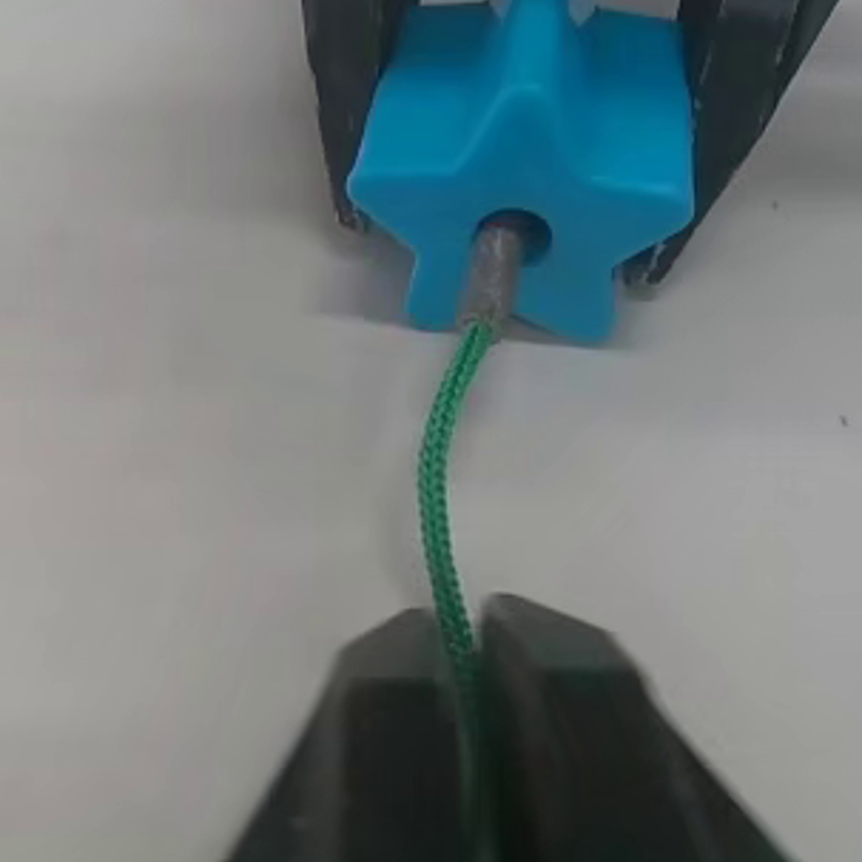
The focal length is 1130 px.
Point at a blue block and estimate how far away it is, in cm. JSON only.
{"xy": [530, 100], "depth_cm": 9.9}
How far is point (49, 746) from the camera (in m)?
0.095
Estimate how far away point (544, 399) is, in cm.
11.9
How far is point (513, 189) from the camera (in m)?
0.106
